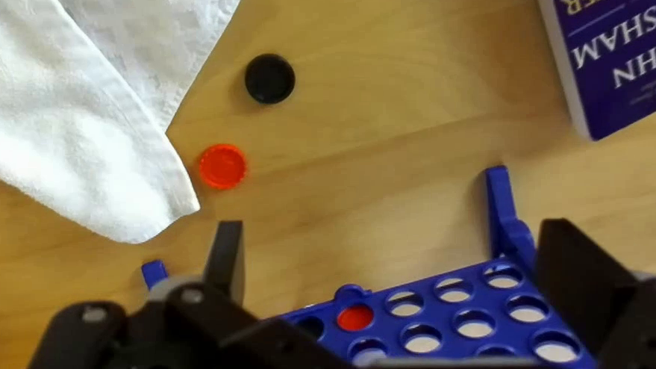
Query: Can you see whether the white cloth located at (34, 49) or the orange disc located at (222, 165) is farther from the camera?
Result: orange disc
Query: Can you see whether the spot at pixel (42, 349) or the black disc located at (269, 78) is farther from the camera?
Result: black disc located at (269, 78)
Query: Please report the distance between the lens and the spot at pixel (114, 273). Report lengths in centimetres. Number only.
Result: 39.7
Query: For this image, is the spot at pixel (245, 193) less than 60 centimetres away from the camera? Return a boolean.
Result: true
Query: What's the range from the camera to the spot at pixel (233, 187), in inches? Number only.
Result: 14.9
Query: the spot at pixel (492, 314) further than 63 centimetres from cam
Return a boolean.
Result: false
